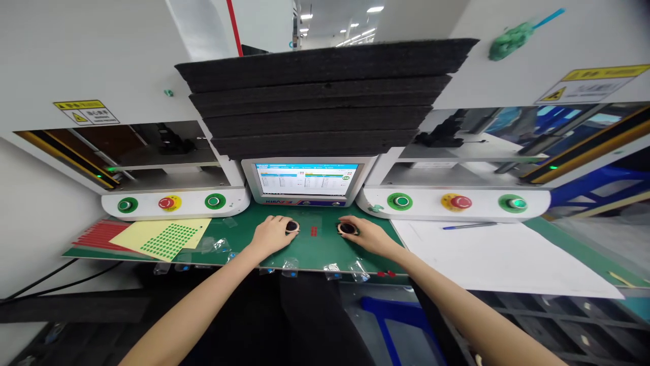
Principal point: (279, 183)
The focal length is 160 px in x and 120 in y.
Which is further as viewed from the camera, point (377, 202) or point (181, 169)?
point (181, 169)

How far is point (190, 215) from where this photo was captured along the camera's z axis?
46.1 cm

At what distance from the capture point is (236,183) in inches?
17.18

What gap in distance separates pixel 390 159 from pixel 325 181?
5.77 inches

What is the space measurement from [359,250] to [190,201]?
46.4 centimetres

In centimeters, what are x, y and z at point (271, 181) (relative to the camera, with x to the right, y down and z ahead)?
(-2.0, -0.6, 40.5)

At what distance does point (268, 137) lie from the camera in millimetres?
252

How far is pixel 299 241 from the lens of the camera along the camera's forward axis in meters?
0.40

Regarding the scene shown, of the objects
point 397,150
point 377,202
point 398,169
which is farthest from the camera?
point 398,169

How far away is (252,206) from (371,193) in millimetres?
336

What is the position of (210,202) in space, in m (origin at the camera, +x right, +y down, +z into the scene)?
(-0.188, 0.070, 0.442)

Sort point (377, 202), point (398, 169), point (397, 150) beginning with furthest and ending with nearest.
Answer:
1. point (398, 169)
2. point (377, 202)
3. point (397, 150)

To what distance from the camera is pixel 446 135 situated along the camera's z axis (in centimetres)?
41.3

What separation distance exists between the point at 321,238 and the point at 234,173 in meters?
0.30

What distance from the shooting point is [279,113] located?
22.4 cm

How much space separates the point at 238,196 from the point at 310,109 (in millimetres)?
337

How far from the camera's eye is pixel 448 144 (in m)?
0.42

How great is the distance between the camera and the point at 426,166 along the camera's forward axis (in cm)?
45.7

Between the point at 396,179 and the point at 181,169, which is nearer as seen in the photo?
the point at 396,179

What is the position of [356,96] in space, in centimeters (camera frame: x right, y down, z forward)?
(9.5, -14.3, 20.1)

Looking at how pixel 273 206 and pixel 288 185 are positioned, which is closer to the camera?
pixel 288 185

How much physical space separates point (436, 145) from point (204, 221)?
2.246 feet

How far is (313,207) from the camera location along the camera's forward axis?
475mm
